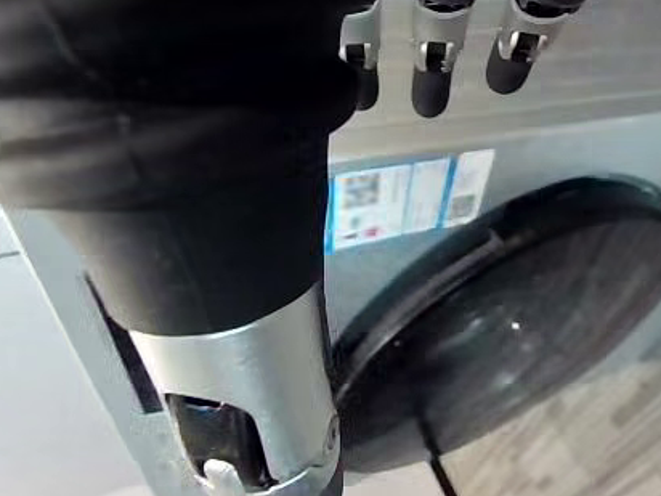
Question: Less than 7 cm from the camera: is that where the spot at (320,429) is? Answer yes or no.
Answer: no

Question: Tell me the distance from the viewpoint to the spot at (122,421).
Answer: 36.5 cm

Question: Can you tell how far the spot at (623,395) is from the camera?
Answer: 87.8 cm

